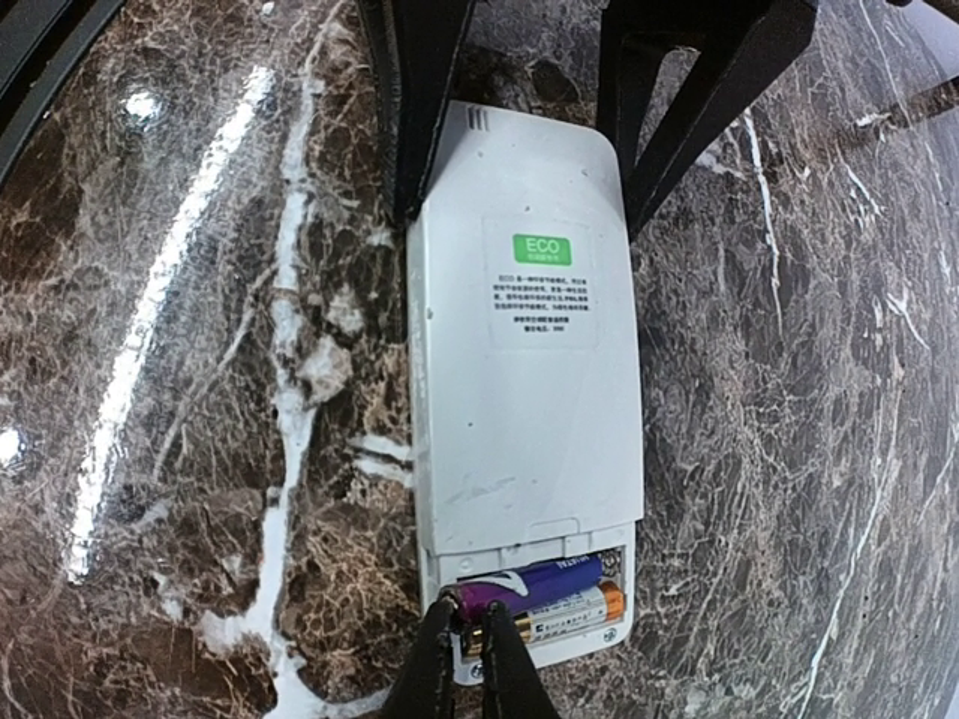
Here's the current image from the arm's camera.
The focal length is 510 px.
Projected onto the approach axis, the distance from the fingertips to the purple cylindrical battery located at (528,587) comes to one centimetre.
Relative to the end effector, the purple cylindrical battery located at (528,587) falls on the right.
By my estimate, the gold battery located at (591,607) is eleven centimetres from the camera.
